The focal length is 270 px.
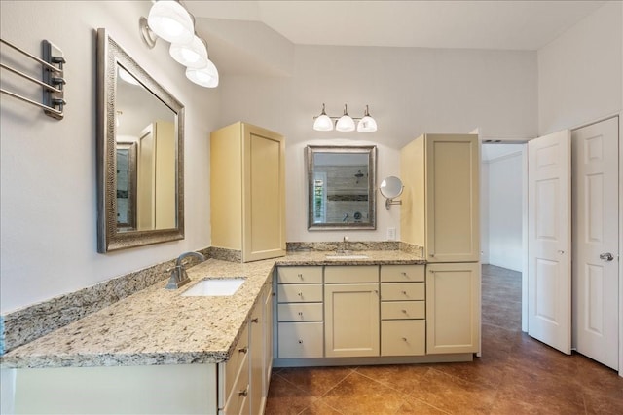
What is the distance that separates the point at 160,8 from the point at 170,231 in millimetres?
1217

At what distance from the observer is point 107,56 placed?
3.94ft

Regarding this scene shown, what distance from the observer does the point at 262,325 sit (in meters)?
1.69

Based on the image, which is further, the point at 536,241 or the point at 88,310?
the point at 536,241

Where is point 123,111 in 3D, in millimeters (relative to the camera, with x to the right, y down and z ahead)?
(-921, -469, 1315)

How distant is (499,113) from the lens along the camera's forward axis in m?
2.88

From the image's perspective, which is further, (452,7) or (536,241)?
(536,241)

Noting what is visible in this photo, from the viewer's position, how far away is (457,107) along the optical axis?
9.41 feet

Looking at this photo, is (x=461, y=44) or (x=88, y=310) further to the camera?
(x=461, y=44)

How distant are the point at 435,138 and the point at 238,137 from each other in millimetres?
1677

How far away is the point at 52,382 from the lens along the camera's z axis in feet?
2.67

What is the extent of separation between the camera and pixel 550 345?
8.36 feet

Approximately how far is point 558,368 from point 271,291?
8.05 feet

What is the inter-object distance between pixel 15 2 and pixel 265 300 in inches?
67.7

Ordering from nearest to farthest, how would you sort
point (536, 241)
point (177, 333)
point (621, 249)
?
point (177, 333), point (621, 249), point (536, 241)

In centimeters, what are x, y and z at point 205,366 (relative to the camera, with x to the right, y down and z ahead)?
(-33, 49, 83)

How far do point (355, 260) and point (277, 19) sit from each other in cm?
225

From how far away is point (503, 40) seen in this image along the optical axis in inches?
107

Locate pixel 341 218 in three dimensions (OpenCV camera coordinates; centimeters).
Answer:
(31, 12, 279)

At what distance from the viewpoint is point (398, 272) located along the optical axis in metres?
2.28

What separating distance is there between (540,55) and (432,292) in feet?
9.16

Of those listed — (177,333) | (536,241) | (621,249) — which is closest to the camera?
(177,333)

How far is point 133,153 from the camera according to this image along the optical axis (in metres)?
1.39
